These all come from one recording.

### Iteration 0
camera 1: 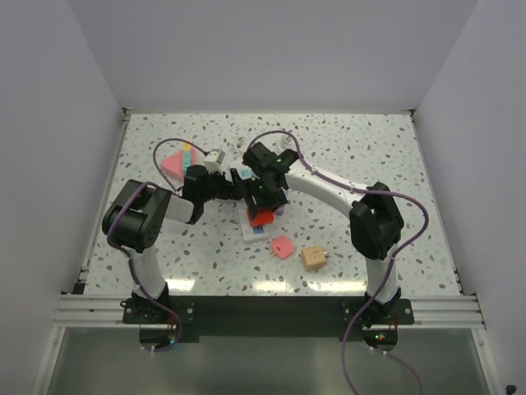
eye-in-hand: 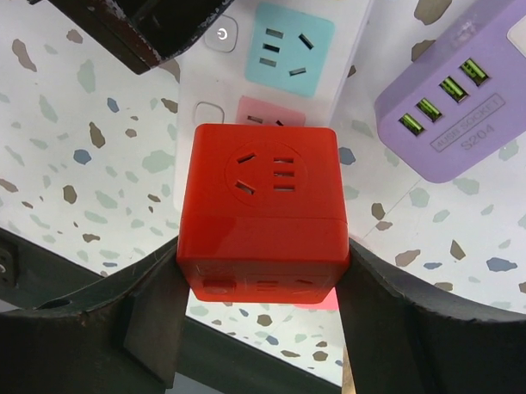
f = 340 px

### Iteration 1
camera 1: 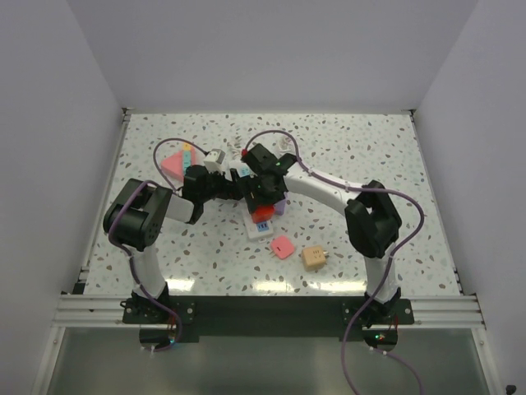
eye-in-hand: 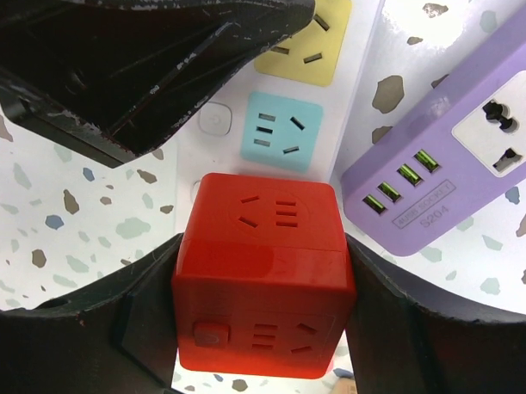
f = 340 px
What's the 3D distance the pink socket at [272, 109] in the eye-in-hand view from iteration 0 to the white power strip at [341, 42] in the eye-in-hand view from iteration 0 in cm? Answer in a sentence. The straight-line distance between the pink socket at [272, 109] in the eye-in-hand view from iteration 0 and the white power strip at [341, 42] in the eye-in-hand view from iteration 0 is 4.2 cm.
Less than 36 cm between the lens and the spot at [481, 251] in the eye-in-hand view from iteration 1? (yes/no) Yes.
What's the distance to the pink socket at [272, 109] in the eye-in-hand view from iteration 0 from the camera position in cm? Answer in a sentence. In camera coordinates, the pink socket at [272, 109] in the eye-in-hand view from iteration 0 has a depth of 16.2 cm.
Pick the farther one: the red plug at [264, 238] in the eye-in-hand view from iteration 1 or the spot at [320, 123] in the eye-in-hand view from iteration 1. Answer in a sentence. Between the red plug at [264, 238] in the eye-in-hand view from iteration 1 and the spot at [320, 123] in the eye-in-hand view from iteration 1, the more distant from the lens is the spot at [320, 123] in the eye-in-hand view from iteration 1.
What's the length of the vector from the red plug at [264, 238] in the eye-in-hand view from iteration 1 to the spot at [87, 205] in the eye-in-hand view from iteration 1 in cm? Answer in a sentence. The red plug at [264, 238] in the eye-in-hand view from iteration 1 and the spot at [87, 205] in the eye-in-hand view from iteration 1 are 17.0 cm apart.
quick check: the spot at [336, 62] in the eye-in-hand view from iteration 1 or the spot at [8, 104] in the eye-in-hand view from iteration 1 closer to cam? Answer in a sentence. Between the spot at [336, 62] in the eye-in-hand view from iteration 1 and the spot at [8, 104] in the eye-in-hand view from iteration 1, the one that comes first in depth is the spot at [8, 104] in the eye-in-hand view from iteration 1.
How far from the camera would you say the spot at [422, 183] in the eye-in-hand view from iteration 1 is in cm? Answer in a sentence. The camera's distance to the spot at [422, 183] in the eye-in-hand view from iteration 1 comes out to 15.6 cm.
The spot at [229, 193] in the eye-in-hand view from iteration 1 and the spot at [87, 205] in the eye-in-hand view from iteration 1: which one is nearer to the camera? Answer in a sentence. Out of the spot at [229, 193] in the eye-in-hand view from iteration 1 and the spot at [87, 205] in the eye-in-hand view from iteration 1, closest to the camera is the spot at [229, 193] in the eye-in-hand view from iteration 1.
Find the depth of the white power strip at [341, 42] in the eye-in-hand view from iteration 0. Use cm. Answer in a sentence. The camera depth at the white power strip at [341, 42] in the eye-in-hand view from iteration 0 is 14.0 cm.
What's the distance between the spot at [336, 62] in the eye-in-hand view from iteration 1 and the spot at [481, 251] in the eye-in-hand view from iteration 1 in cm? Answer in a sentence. In the real scene, the spot at [336, 62] in the eye-in-hand view from iteration 1 and the spot at [481, 251] in the eye-in-hand view from iteration 1 are separated by 15.0 cm, point to point.
